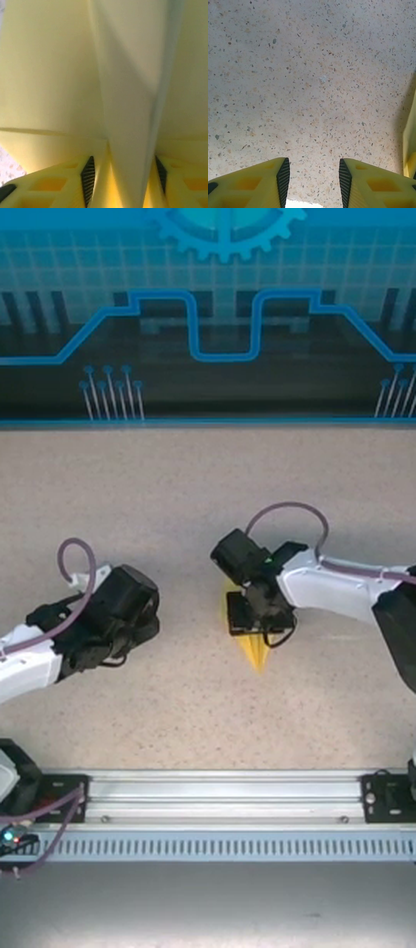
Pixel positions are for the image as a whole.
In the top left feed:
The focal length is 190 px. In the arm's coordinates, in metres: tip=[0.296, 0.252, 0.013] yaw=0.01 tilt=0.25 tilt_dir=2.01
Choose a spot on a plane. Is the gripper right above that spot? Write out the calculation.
Plane: pixel (129, 75)
Where the gripper would land: (123, 165)
Offset right in the image ≈ 0.002 m
Offset up in the image ≈ 0.044 m
Image right, in the arm's axes = (cos(yaw), sin(yaw)) = (cos(0.01), sin(0.01)) = (1.000, 0.010)
Image up, in the arm's axes = (-sin(yaw), cos(yaw)) = (-0.010, 1.000)
Move = offset right × image right + offset up × image up = 0.002 × (1.000, 0.010) + 0.044 × (-0.010, 1.000) = (0.002, 0.044) m
Goal = tip + move = (0.296, 0.252) + (0.002, 0.044) = (0.298, 0.296) m
Distance to move = √(0.002² + 0.044²) = 0.044 m
Lined up (within 0.02 m)? 0.044 ≥ 0.02, so no
